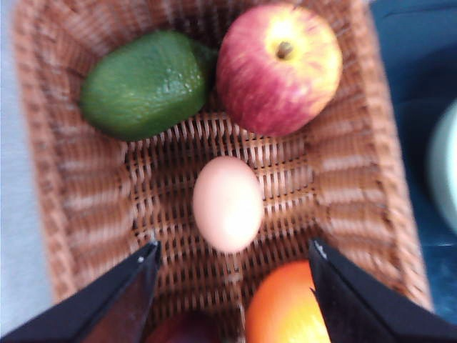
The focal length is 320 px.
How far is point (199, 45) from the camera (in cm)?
19.5
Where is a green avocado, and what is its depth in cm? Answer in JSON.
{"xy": [153, 82], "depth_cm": 17.5}
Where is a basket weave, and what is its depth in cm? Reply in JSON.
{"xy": [113, 194], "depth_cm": 20.7}
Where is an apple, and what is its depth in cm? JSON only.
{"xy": [278, 75], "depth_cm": 16.3}
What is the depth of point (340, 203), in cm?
21.8
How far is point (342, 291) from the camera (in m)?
0.094
